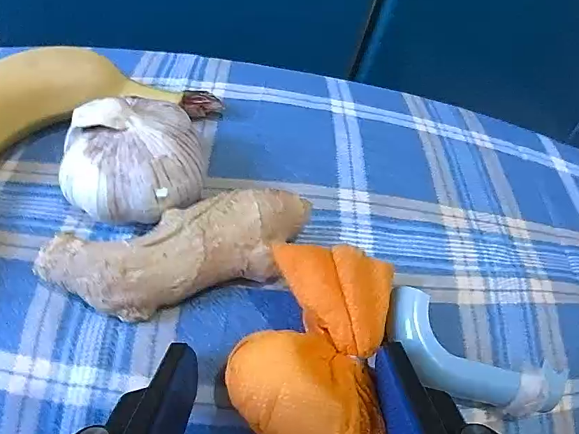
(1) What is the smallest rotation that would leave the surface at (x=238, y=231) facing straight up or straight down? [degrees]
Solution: about 27 deg
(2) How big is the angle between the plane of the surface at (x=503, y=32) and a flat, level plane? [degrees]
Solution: about 90 deg
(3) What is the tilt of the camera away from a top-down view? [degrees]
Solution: about 40 deg
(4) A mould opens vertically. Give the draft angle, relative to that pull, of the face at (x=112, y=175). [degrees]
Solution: about 51 deg
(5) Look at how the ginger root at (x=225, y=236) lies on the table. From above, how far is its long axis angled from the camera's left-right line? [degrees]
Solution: about 23 deg
